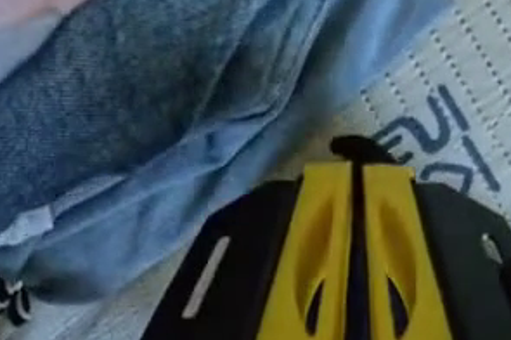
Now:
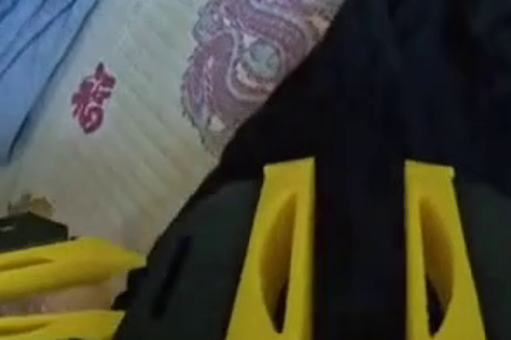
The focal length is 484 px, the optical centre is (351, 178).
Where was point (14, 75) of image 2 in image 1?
[101, 232]
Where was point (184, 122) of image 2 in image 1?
out of view
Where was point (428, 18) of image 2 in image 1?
out of view
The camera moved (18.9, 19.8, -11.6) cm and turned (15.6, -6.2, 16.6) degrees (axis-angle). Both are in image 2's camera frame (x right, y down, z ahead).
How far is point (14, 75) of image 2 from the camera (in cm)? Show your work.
Match in image 1: (101, 232)
Lens distortion: too large to triangulate
Estimated depth ≈ 32.8 cm
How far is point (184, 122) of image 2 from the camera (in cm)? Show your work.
Match in image 1: out of view, so can't triangulate
Estimated depth ≈ 28.2 cm
